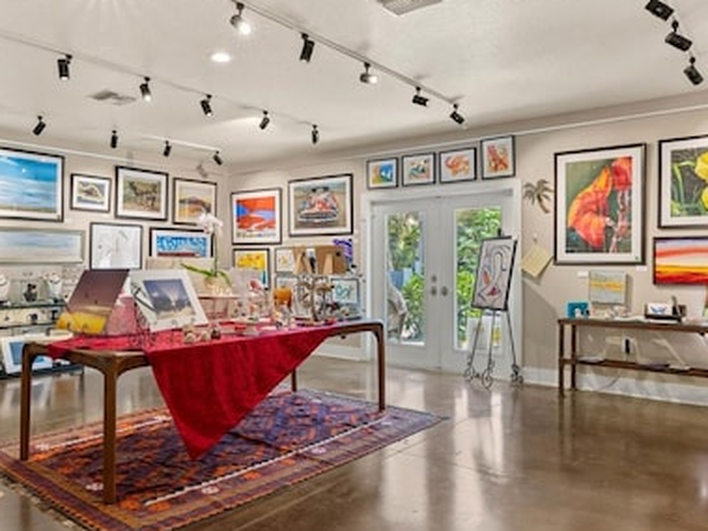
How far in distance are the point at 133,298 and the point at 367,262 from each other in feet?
15.4

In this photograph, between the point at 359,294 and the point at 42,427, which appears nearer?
the point at 42,427

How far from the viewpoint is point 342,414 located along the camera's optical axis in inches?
198

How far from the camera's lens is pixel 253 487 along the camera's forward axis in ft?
11.0

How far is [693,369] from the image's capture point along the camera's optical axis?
559cm

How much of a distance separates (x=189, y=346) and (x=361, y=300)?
497cm

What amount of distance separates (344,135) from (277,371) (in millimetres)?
4261

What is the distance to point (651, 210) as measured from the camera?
6.13 m

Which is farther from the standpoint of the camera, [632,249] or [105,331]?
[632,249]

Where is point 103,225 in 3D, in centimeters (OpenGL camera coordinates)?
(-343, 54, -765)

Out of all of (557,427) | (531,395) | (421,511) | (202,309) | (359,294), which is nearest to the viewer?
(421,511)

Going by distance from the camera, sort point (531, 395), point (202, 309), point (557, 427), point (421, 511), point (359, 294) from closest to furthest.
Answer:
1. point (421, 511)
2. point (202, 309)
3. point (557, 427)
4. point (531, 395)
5. point (359, 294)

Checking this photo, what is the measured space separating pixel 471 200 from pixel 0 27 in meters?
5.27

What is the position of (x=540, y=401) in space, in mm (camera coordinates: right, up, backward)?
(1757, -1301, -5838)

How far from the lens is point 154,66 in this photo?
4.74 m

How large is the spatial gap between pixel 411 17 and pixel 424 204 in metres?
3.88

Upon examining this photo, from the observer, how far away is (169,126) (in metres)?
6.85

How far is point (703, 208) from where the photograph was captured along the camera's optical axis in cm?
588

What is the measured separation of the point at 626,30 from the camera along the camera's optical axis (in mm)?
4341

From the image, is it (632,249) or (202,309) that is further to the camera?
(632,249)

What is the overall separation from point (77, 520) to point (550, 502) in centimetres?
250

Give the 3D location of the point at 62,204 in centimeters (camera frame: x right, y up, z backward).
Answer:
(-377, 78, -719)

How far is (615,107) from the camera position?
6331mm
